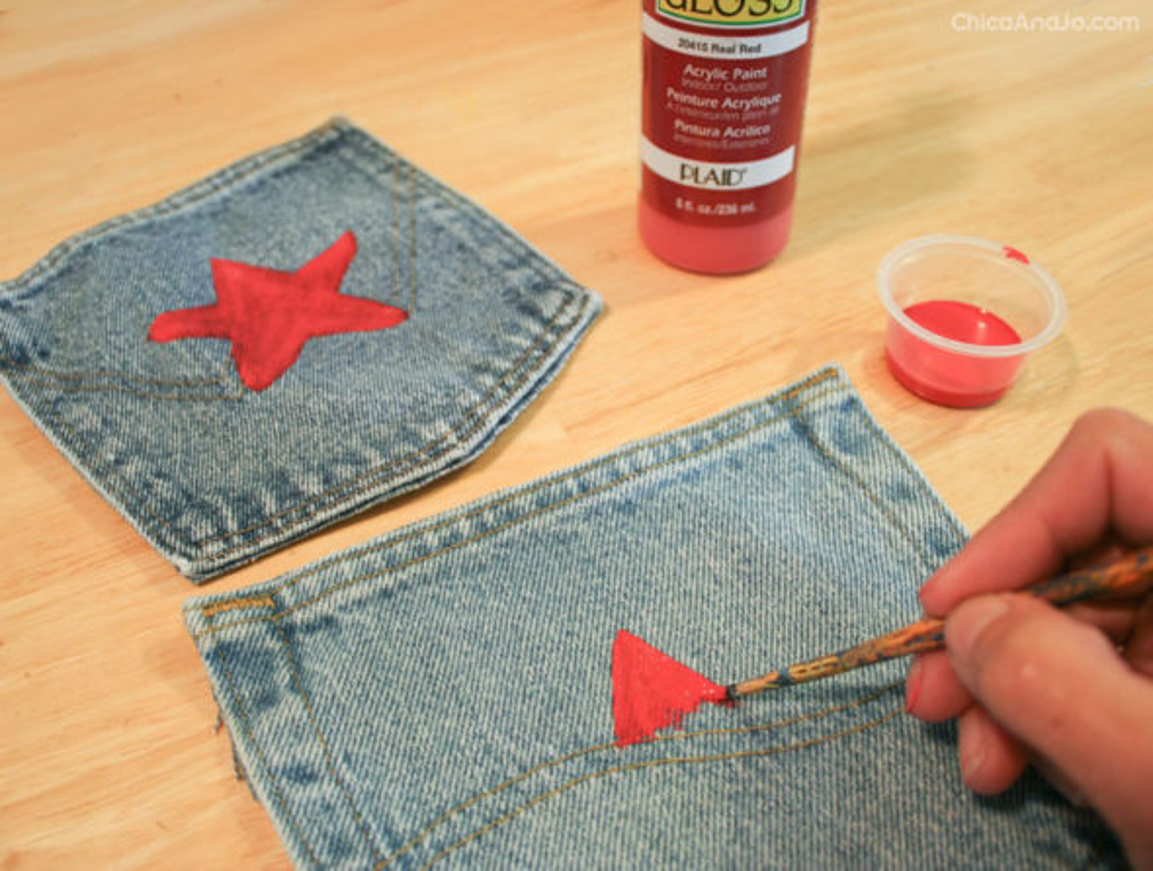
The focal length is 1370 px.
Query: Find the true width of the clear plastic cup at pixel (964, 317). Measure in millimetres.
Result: 45 mm
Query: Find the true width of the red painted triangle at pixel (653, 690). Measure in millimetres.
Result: 24 mm
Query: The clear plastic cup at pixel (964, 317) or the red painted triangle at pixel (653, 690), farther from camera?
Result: The clear plastic cup
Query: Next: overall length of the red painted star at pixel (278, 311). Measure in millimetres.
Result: 66 mm
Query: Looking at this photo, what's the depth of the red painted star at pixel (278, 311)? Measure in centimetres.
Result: 35.3 cm
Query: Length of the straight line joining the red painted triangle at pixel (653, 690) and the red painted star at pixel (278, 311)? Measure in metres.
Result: 0.146 m
